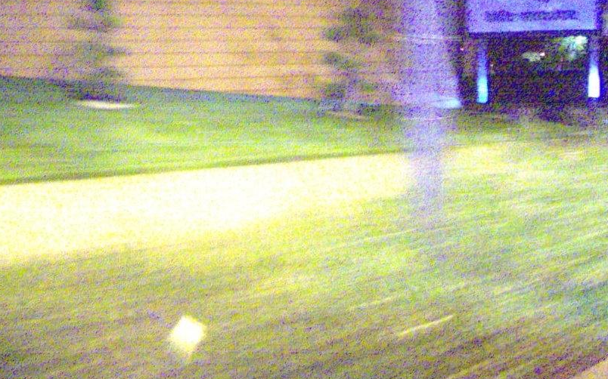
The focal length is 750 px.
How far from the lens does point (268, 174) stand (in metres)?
9.78

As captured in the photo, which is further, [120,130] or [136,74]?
[136,74]

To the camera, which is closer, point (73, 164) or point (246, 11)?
point (73, 164)

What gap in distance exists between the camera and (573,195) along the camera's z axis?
6251 millimetres

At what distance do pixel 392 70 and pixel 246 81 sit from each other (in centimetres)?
504

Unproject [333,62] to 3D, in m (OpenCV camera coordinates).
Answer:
(0.78, -3.24, 19.93)

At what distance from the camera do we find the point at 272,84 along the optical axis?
18.7 meters

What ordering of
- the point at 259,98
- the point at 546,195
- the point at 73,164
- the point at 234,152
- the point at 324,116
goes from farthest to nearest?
the point at 259,98, the point at 324,116, the point at 234,152, the point at 73,164, the point at 546,195

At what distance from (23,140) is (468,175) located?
6.21 m

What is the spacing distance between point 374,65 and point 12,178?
1420 cm

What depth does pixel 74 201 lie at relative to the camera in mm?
7221

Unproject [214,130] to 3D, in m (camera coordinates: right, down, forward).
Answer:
(-1.52, -0.96, 12.61)

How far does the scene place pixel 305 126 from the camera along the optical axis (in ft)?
46.5

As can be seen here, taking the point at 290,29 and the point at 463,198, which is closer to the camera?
the point at 463,198

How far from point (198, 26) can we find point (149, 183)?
1012cm

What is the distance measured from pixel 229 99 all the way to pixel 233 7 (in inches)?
139

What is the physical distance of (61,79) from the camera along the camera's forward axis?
1568 centimetres

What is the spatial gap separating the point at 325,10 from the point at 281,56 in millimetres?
2056

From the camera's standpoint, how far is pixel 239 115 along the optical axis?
46.1 feet

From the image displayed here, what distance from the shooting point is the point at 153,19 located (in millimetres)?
17366

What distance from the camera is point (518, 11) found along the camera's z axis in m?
22.6

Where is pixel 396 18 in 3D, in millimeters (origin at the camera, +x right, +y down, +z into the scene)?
(2694, -4812, 22044)

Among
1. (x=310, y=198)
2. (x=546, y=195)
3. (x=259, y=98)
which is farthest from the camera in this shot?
(x=259, y=98)
